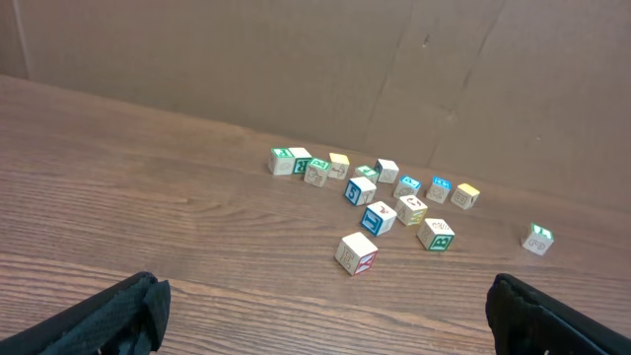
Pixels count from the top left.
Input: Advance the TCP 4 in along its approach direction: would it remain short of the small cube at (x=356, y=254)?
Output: Yes
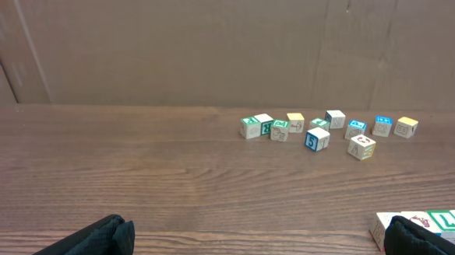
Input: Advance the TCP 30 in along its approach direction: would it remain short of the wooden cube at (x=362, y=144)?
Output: No
